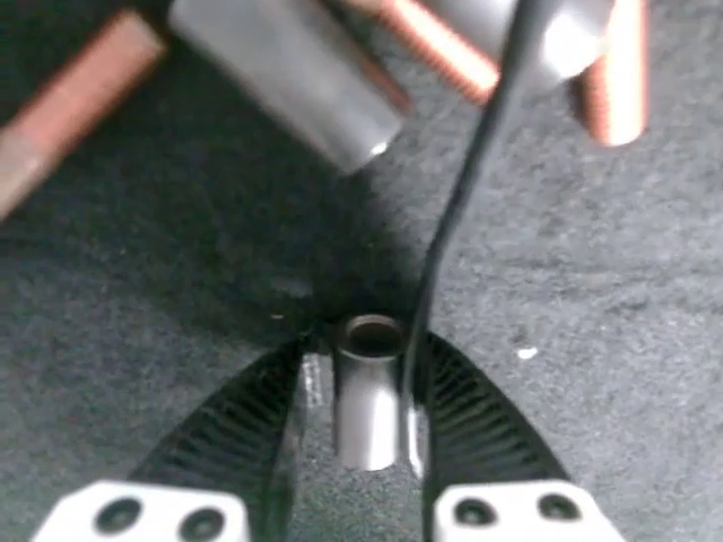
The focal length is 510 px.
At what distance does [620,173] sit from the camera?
13.7 cm

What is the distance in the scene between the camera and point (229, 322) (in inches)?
6.10

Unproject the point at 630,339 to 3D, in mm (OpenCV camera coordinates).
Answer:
(82, 22, 165)

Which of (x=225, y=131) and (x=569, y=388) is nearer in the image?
(x=225, y=131)

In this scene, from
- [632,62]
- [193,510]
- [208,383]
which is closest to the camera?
[193,510]

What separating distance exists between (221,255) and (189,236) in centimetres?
1.0

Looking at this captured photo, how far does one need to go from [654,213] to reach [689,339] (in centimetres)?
5.0

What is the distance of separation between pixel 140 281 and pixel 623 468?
18.6 centimetres

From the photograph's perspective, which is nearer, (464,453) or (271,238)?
(464,453)

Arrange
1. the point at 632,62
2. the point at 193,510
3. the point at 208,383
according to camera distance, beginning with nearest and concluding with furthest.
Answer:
the point at 193,510 → the point at 632,62 → the point at 208,383

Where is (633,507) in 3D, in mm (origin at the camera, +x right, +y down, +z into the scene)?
(106, 98, 212)

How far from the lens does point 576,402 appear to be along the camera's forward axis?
179 millimetres

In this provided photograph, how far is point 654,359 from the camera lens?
0.170 m

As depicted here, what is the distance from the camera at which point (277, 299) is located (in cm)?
15.1

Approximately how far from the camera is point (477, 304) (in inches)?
6.14

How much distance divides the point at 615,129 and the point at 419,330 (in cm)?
7.1

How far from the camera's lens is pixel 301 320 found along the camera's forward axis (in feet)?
0.507

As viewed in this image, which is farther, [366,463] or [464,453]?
[366,463]

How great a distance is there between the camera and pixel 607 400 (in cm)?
17.9

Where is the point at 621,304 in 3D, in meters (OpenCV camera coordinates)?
(0.076, 0.010, 0.158)

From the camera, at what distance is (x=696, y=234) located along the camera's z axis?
0.147 metres

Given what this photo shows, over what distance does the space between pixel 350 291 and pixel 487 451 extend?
0.238 ft

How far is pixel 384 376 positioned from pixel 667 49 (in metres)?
0.103
